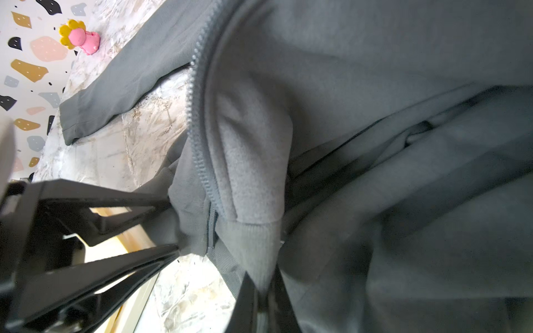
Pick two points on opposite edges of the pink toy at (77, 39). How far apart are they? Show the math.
Physical span ≈ 4.7 cm
Edges: (70, 49), (85, 30)
Span in pixels = √((85 − 70)² + (49 − 30)²) = 24 px
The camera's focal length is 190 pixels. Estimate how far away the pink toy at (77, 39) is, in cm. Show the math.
Depth = focal length × physical span / span in pixels = 190 × 4.7 / 24 = 37.2 cm
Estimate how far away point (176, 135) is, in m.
0.25
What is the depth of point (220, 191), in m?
0.08
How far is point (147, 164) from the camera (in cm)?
26.5
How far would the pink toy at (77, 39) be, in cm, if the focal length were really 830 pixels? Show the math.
Depth = focal length × physical span / span in pixels = 830 × 4.7 / 24 = 162.5 cm
